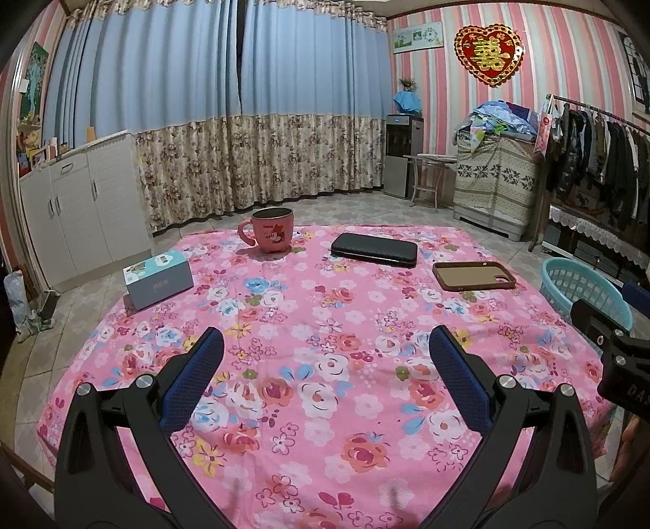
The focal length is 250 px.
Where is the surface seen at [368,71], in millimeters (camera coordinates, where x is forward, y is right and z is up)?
(2426, 536, 2296)

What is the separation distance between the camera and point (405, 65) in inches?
94.27

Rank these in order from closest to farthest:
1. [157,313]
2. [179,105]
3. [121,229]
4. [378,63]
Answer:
[157,313] → [121,229] → [179,105] → [378,63]

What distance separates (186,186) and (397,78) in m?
2.84

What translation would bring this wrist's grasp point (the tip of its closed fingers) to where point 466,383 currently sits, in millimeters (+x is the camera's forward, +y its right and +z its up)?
(-64, 48, -7)

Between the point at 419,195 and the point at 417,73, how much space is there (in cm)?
158.8

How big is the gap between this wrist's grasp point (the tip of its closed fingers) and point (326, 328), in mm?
154

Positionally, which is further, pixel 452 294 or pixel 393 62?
pixel 393 62

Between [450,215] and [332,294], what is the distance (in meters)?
2.37

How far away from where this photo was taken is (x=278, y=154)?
2370 millimetres

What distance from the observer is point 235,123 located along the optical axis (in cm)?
194.1

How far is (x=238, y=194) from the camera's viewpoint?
7.451 feet

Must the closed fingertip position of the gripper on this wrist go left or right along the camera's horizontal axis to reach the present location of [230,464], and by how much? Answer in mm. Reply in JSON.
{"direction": "left", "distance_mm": 70}

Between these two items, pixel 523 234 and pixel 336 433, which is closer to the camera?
pixel 336 433

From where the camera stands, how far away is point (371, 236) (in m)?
0.49

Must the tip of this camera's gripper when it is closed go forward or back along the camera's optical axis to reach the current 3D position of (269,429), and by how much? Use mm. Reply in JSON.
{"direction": "forward", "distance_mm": 33}

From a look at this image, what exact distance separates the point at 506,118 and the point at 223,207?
269.7cm

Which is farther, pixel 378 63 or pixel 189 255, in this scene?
pixel 378 63

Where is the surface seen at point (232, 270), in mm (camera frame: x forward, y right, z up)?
(404, -156, -20)

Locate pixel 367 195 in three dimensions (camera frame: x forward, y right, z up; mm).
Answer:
(2953, 514, 770)

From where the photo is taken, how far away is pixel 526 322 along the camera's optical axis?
25.0cm

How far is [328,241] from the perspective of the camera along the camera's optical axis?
49.7 centimetres

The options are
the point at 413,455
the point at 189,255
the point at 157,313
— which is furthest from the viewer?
the point at 189,255

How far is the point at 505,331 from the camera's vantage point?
0.769 ft

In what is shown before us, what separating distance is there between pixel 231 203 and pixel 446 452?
2.42 metres

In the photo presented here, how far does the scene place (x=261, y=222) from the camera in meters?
0.43

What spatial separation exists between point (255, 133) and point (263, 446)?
2.50 m
